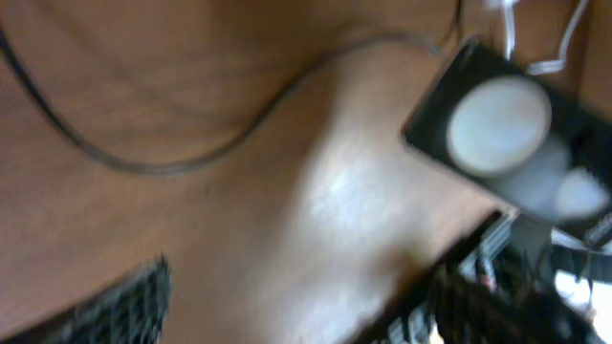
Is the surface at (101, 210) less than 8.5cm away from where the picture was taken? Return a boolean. False
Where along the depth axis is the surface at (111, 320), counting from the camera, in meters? From where the picture was taken, the surface at (111, 320) is about 0.069m away.
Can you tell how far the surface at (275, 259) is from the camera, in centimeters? The z-distance from the camera to the surface at (275, 259) is 28.8cm.
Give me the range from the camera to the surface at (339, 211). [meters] The surface at (339, 211) is at a depth of 0.322m.
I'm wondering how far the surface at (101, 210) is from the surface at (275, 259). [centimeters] The 3D distance between the surface at (275, 259) and the surface at (101, 210) comes to 14.8cm.
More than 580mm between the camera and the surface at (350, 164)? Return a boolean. False
